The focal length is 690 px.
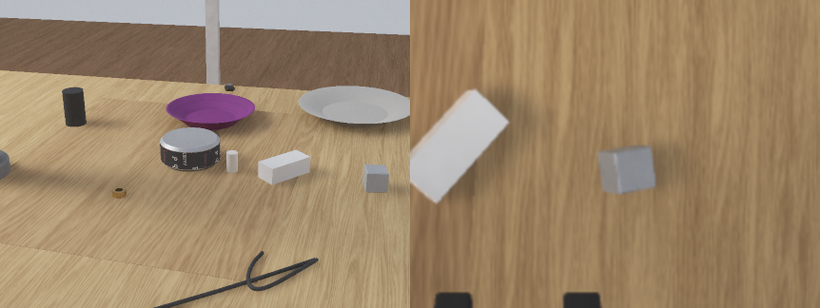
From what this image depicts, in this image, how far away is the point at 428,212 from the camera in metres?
0.42

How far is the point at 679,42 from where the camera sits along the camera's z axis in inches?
19.58

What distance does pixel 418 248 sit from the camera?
0.42 metres

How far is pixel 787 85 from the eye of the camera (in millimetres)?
540

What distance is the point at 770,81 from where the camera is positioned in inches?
20.97
